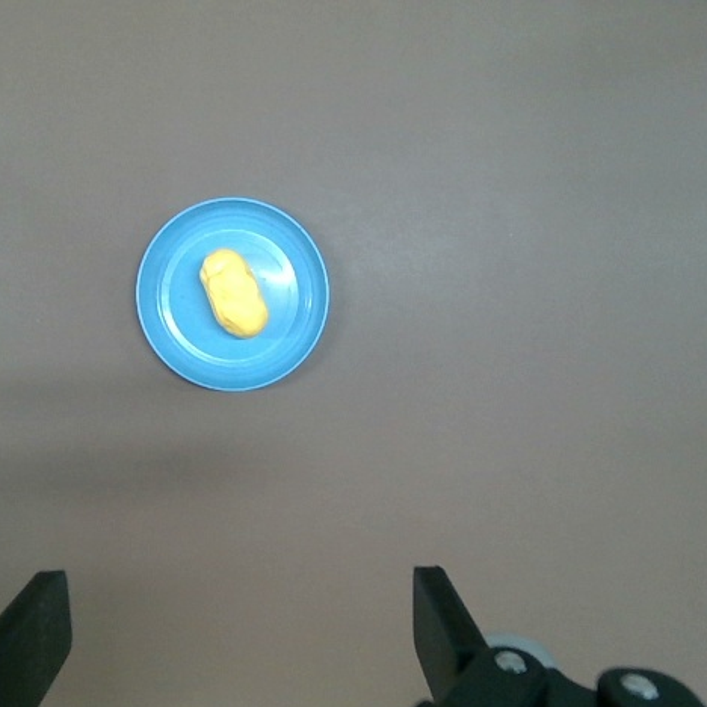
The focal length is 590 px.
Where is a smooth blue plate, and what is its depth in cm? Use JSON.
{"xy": [183, 333], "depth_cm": 61.8}
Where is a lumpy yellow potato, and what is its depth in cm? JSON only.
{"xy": [227, 278], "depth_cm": 56.6}
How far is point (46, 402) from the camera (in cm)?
62.9
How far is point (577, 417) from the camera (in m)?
0.643
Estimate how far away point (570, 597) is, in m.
0.664
